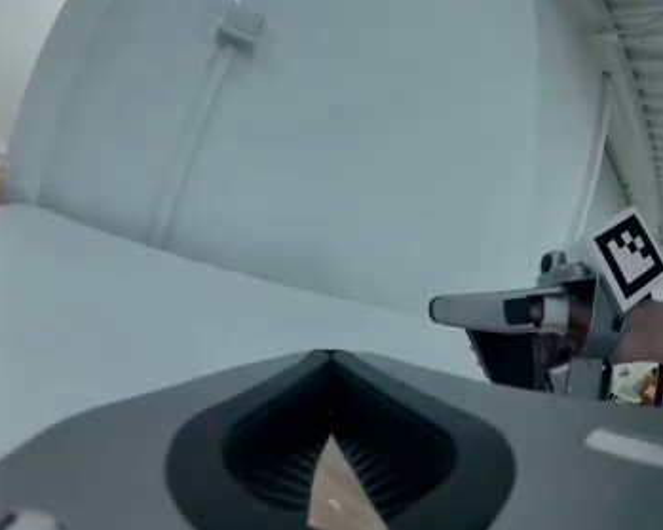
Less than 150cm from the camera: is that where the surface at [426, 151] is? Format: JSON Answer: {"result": true}
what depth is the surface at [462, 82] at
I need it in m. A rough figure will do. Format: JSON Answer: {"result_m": 0.73}
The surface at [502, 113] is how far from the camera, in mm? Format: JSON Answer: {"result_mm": 847}
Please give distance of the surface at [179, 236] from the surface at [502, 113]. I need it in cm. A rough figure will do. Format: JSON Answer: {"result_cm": 110}
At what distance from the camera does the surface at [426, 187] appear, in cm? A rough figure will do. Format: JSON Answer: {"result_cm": 80}
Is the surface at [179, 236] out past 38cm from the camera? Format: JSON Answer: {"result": true}
